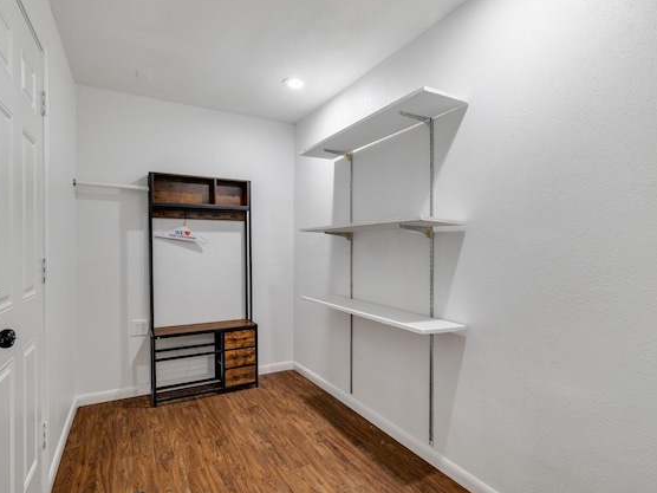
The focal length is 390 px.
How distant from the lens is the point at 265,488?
209 cm

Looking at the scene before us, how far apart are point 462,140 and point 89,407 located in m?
3.38

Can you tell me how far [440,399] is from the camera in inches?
86.6

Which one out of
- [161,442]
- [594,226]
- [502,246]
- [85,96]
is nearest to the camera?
[594,226]

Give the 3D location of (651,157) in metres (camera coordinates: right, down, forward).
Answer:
(1.11, -0.30, 1.30)

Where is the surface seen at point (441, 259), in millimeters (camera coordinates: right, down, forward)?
(639, 73, 2193)

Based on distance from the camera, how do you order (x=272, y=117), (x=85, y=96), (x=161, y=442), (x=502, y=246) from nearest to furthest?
(x=502, y=246) → (x=161, y=442) → (x=85, y=96) → (x=272, y=117)

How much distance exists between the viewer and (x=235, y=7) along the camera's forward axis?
7.09 ft

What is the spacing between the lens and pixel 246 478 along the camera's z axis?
86.3 inches

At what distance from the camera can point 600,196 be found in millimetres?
1447

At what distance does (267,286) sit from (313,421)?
1471mm

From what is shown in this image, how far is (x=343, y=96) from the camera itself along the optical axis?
10.5 ft

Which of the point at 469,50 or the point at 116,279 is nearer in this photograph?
the point at 469,50

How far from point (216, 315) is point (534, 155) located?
2.96 m

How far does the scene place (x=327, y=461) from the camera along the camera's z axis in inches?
91.6

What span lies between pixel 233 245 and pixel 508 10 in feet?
9.26

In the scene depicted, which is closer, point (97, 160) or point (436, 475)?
point (436, 475)

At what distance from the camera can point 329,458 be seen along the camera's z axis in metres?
2.36

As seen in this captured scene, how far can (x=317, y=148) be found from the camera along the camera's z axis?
289cm

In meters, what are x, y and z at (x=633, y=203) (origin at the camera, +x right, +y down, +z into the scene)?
(1.08, -0.15, 1.35)

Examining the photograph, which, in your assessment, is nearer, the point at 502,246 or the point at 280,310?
the point at 502,246

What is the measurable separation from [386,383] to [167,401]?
183 centimetres

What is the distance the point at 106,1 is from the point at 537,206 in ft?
7.97
